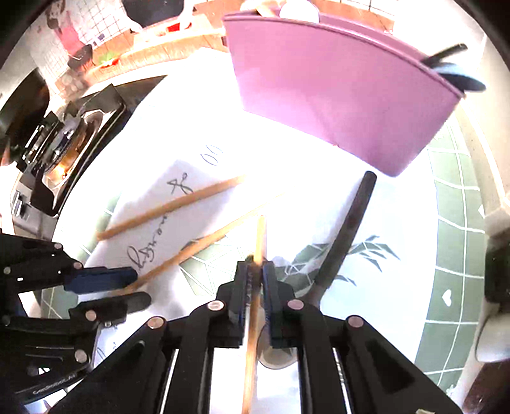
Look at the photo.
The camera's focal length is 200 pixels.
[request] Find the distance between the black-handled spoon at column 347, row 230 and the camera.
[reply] 13.1cm.
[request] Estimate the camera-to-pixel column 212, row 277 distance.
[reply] 13.0cm.
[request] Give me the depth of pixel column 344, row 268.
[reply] 12.3cm.
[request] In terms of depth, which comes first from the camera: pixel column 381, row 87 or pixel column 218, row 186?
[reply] Pixel column 381, row 87.
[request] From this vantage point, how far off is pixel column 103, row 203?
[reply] 15.5cm.
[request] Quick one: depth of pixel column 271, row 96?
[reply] 14.9cm.
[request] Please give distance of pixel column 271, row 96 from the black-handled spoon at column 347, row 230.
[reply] 12.8cm.
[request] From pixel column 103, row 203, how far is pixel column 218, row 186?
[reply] 12.4cm.
